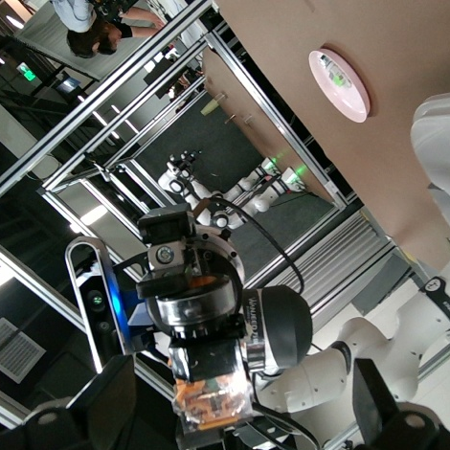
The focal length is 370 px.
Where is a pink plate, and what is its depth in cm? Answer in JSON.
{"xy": [338, 80], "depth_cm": 76.0}
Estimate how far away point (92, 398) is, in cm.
11.6
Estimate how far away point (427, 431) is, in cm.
10.0
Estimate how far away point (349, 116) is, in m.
0.855
